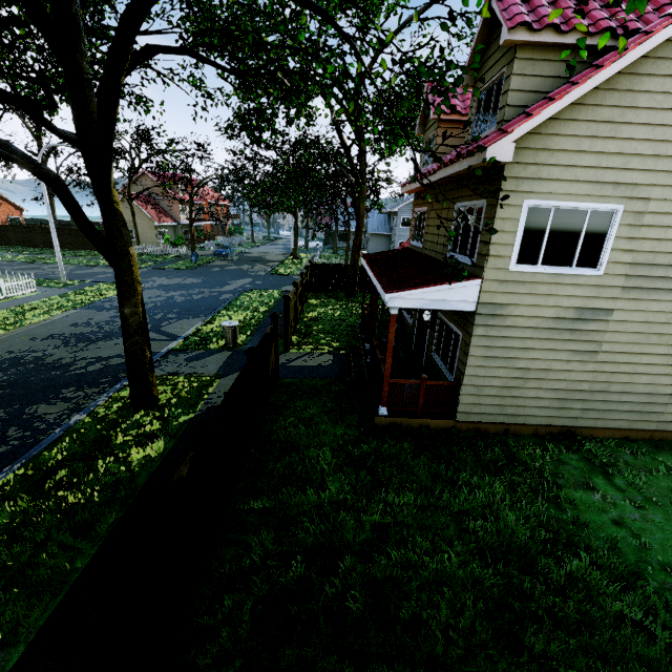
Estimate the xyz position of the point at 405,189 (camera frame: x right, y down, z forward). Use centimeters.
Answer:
(277, -581, 1332)

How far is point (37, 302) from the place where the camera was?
1806 centimetres

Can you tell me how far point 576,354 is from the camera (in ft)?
25.4

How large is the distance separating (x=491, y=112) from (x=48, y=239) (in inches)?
1867

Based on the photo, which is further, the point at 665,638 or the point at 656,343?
the point at 656,343

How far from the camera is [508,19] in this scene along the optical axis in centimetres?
606

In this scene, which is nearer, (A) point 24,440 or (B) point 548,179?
(B) point 548,179

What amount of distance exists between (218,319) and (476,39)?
47.2 feet

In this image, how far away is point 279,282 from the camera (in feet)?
89.1

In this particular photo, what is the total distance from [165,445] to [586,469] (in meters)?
9.24

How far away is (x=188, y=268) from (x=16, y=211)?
38.0m

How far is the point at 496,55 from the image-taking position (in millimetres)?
7012

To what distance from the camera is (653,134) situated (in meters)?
6.26

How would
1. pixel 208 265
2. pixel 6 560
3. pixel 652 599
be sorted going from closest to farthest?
pixel 652 599, pixel 6 560, pixel 208 265

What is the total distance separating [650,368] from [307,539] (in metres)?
8.56

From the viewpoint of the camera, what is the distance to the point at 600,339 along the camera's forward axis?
7.61 m

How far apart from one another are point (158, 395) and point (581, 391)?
429 inches

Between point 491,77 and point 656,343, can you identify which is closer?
point 491,77

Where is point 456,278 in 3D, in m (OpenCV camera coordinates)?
(2.39, -1.14, 6.68)

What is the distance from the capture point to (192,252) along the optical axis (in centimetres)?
3266

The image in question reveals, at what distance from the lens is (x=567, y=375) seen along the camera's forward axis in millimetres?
7910

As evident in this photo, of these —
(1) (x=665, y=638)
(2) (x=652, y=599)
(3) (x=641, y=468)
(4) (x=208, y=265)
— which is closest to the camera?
(1) (x=665, y=638)

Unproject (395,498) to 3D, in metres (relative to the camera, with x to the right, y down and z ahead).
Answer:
(1.08, 2.96, 6.14)
